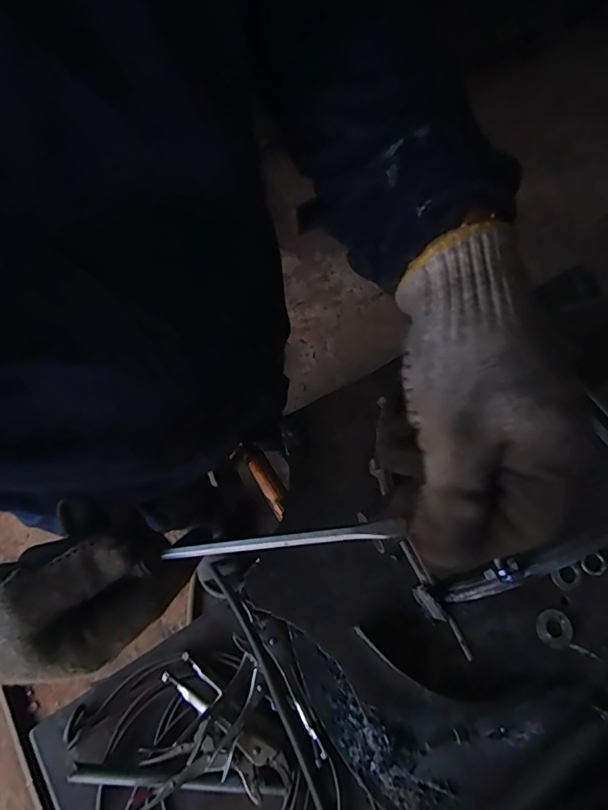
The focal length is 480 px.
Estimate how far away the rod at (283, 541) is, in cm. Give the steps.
Endpoints: (165, 552), (403, 528)
Real size: about 12.2 cm
Size in the image = sqrt((403 - 165)^2 + (552 - 528)^2) = 239 px
Depth = focal length * real size / size in the image = 480 * 12.2 / 239 = 24.5 cm
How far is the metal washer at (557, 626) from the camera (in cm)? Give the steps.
Endpoints: (554, 609), (554, 648)
Real size: about 3.0 cm
Size in the image = 648 - 609 = 39 px
Depth = focal length * real size / size in the image = 480 * 3.0 / 39 = 36.9 cm
